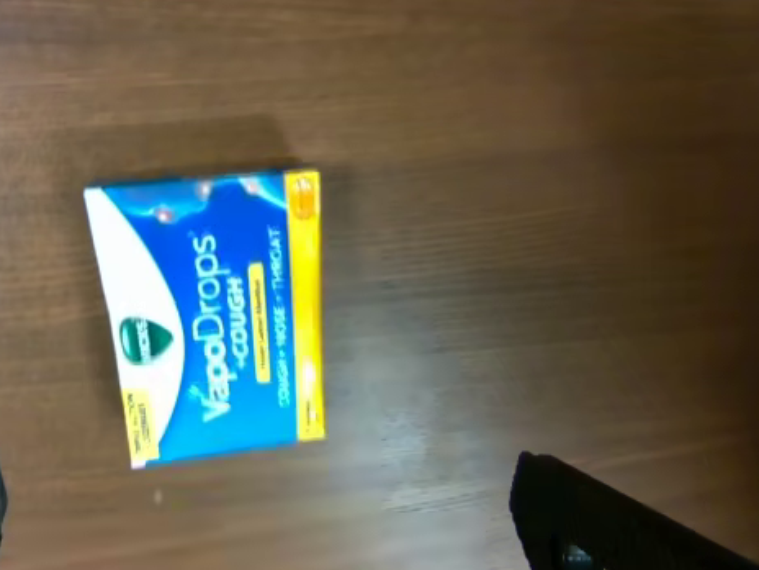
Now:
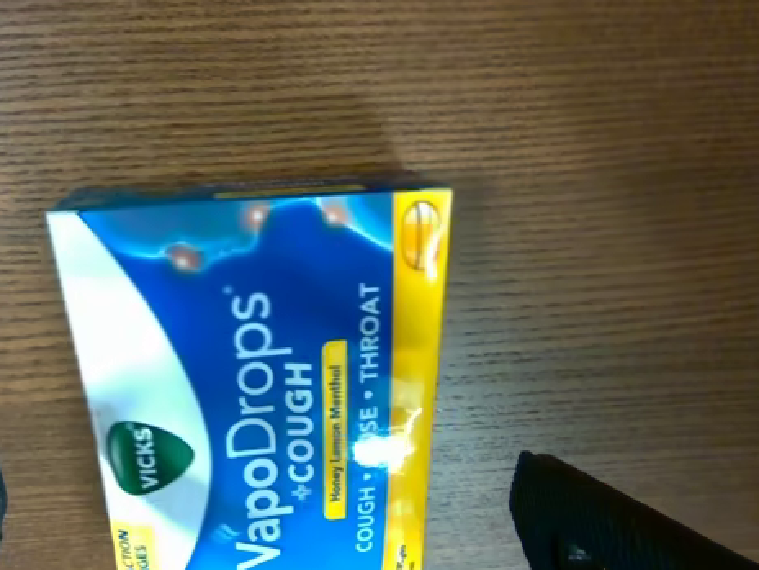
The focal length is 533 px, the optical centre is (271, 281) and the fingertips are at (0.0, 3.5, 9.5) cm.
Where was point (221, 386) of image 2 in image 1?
[189, 294]
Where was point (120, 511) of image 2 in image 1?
[127, 380]
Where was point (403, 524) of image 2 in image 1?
[308, 386]
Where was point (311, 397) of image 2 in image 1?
[243, 300]
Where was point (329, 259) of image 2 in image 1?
[249, 214]
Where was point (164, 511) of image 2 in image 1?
[155, 379]
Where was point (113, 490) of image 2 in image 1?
[123, 365]
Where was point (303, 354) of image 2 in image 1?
[237, 273]
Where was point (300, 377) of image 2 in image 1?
[236, 288]
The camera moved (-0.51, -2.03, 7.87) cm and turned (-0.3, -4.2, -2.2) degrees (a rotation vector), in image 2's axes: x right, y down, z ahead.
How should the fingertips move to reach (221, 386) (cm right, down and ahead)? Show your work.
In image 1: (189, 294)
Lens distortion: small
Without the rotation = (189, 294) rotated by (0.3, 4.2, 2.2) degrees = (228, 289)
Shift in y = 289 − 386 = -97 px
Pixels from centre = 289 − 281 = 8 px
Depth = (focal length × move down − pixels from centre × move ahead) / shift = (533 × (-2.03) − 8 × 7.87) / (-97) = (-1081.99 − 62.96) / (-97) = -1144.95 / (-97) = 11.8 cm
Right of the camera = (x − centre x) × depth / focal length = (221 − 271) × 11.8 / 533 = -1.1 cm
Down from the camera = (y − centre y) × depth / focal length = (386 − 281) × 11.8 / 533 = 2.3 cm
From the fingertips = (right, down, depth) − fingertips = (-1.1, 2.3, 11.8) − (0.0, 3.5, 9.5) = (-1.1, -1.2, 2.3) cm
Is that point where the fingertips would close? no
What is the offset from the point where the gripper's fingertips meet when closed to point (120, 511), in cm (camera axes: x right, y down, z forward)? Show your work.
In image 1: (127, 380)
Lens distortion: small
Without the rotation = (127, 380) rotated by (0.3, 4.2, 2.2) degrees = (165, 371)
Shift in y = 371 − 511 = -140 px
Pixels from centre = 371 − 281 = 90 px
Depth = (focal length × move down − pixels from centre × move ahead) / shift = (533 × (-2.03) − 90 × 7.87) / (-140) = (-1081.99 − 708.3) / (-140) = -1790.29 / (-140) = 12.8 cm
Right of the camera = (x − centre x) × depth / focal length = (120 − 271) × 12.8 / 533 = -3.6 cm
Down from the camera = (y − centre y) × depth / focal length = (511 − 281) × 12.8 / 533 = 5.5 cm
From the fingertips = (right, down, depth) − fingertips = (-3.6, 5.5, 12.8) − (0.0, 3.5, 9.5) = (-3.6, 2.0, 3.3) cm
Is that point where the fingertips would close? no
